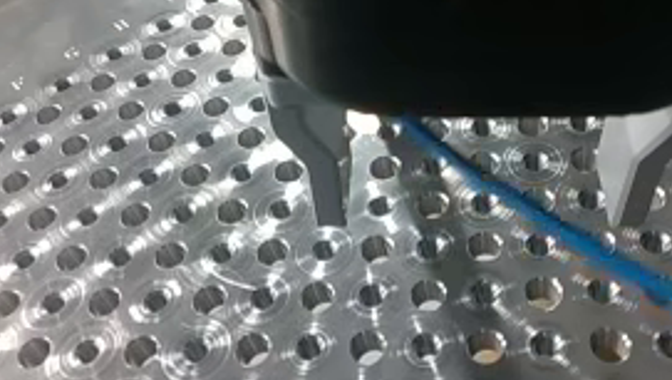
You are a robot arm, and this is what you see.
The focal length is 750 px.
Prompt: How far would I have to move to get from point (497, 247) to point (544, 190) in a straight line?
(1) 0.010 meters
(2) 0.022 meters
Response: (2) 0.022 meters

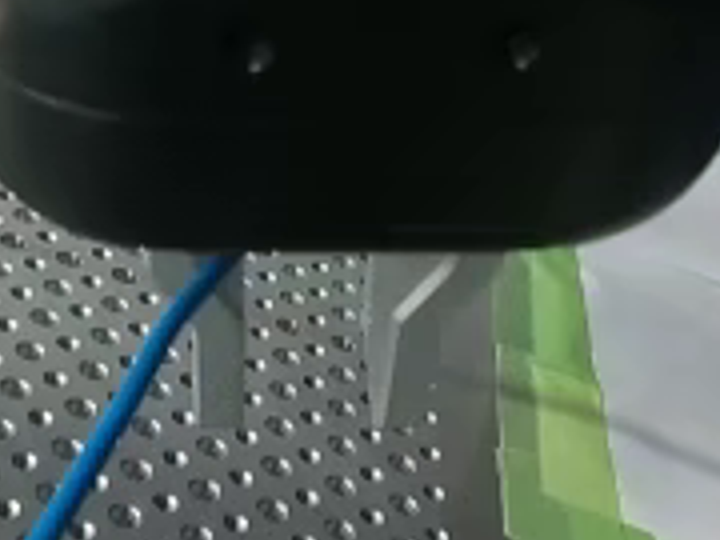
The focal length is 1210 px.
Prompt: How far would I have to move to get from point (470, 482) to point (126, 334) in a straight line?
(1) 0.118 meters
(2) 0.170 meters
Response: (1) 0.118 meters

